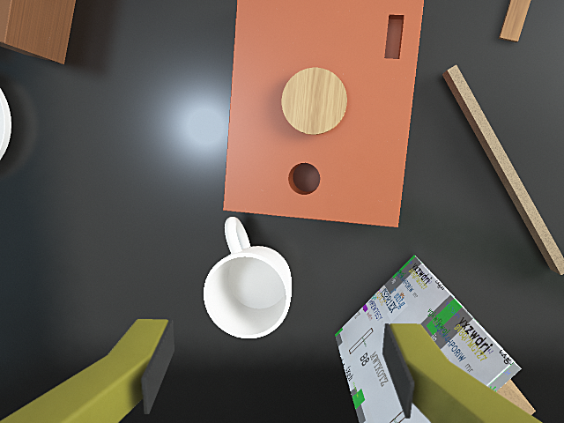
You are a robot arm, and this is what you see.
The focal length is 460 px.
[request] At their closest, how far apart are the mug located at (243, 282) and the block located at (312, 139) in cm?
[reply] 0.6 centimetres
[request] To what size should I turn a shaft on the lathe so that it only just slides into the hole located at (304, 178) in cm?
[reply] 2.8 centimetres
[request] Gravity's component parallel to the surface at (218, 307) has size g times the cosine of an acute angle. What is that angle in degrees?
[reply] 3°
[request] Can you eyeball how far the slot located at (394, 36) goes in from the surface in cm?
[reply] 1.2 centimetres
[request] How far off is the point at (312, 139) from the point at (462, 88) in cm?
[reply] 13.8 centimetres
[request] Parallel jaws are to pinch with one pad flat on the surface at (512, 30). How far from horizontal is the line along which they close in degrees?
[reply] 90°
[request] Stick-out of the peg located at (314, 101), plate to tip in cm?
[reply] 0.9 centimetres
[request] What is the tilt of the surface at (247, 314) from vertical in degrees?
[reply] 7°
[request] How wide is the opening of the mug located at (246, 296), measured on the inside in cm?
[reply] 6.9 centimetres
